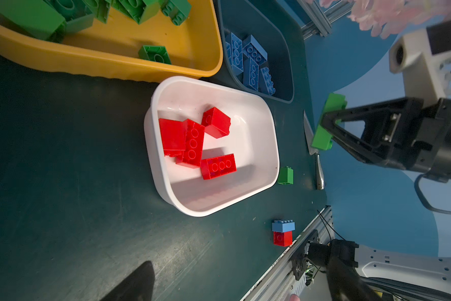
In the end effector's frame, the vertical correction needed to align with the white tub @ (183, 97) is 6.2 cm up.
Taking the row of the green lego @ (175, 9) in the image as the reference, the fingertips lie below it.
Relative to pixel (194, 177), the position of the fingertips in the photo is lower.
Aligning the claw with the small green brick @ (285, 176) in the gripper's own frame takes 12.4 cm right and 13.6 cm down.
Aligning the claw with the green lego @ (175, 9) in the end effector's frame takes 9.1 cm left and 16.8 cm up.
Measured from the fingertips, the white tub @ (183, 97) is 22.4 cm away.
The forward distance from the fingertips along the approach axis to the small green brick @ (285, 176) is 33.2 cm.
